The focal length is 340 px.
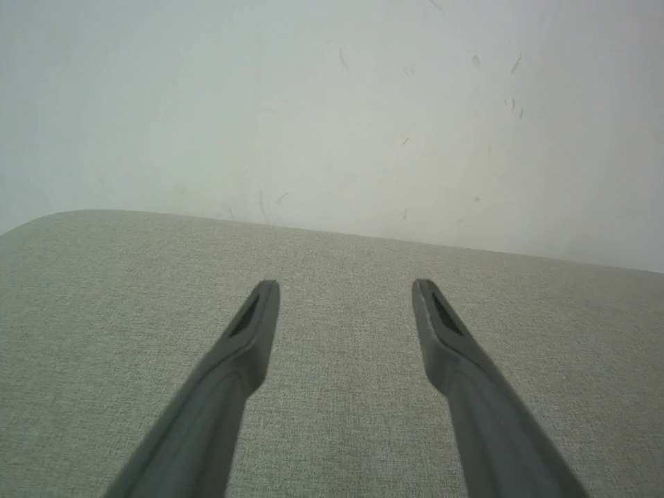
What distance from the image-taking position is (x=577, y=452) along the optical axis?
0.709 feet

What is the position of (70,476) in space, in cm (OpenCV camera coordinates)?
(-14.2, 12.3, 19.1)

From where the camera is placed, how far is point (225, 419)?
0.07 m

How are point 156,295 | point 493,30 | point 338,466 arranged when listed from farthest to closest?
1. point 493,30
2. point 156,295
3. point 338,466

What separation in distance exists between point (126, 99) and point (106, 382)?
0.49 m

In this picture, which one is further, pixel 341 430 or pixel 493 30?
pixel 493 30

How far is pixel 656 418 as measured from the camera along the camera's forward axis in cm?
24.1

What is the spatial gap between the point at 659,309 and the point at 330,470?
45.8 cm

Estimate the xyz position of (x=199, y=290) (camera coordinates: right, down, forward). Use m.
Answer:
(-0.124, 0.038, 0.331)

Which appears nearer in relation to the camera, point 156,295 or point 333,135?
point 156,295

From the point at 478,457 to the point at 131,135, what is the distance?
675mm

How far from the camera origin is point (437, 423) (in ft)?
0.74

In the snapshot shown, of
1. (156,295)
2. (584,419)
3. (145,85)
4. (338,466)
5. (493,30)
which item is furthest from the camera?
(145,85)

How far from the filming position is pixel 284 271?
0.37m

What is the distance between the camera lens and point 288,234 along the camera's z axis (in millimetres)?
468

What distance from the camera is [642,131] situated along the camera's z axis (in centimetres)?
53.4

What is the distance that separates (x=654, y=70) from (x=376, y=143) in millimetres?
465

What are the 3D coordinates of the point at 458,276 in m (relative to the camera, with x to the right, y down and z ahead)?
(0.149, 0.032, 0.398)

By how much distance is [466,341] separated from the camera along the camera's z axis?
0.253ft

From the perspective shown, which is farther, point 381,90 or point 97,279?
point 381,90

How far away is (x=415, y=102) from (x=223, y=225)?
0.35m

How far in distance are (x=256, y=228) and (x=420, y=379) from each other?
30.7 centimetres

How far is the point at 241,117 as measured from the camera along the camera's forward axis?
0.56 m
